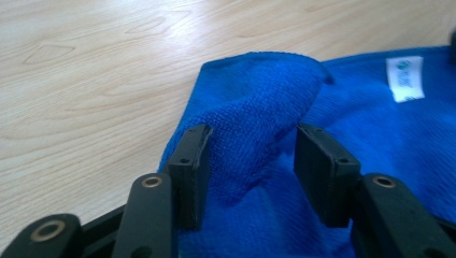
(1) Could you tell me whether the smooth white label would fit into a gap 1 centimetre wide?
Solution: No
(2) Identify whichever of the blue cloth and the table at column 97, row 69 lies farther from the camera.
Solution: The table
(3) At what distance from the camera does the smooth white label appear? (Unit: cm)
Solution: 18.7 centimetres
